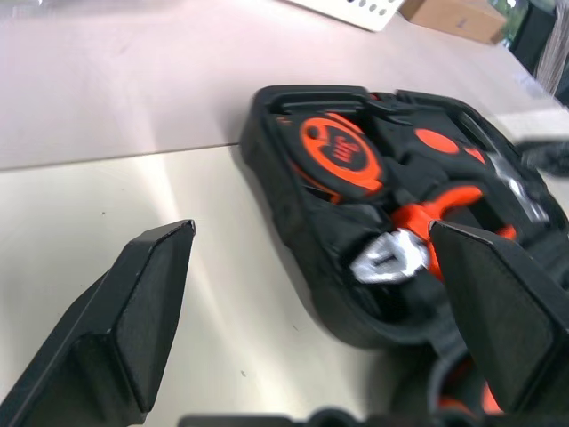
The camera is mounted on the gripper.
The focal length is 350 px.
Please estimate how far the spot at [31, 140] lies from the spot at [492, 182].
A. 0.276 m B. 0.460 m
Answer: A.
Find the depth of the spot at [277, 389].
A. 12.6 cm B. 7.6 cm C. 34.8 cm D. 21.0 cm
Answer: A.
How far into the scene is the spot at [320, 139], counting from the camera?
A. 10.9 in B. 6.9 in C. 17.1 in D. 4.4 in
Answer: B.
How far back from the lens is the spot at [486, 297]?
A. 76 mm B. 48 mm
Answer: A.
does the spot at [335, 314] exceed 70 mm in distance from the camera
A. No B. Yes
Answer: B.
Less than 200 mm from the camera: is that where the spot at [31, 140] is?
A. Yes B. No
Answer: A.
